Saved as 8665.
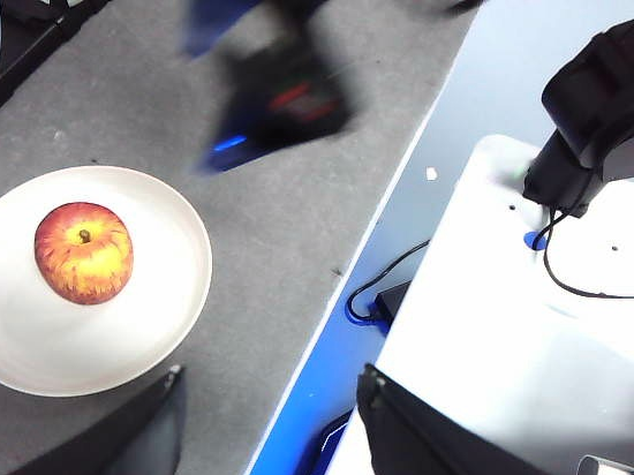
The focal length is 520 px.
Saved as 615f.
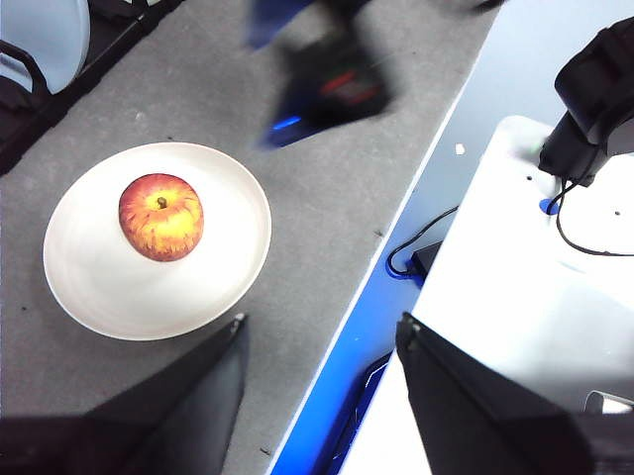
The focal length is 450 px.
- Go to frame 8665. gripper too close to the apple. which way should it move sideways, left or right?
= right
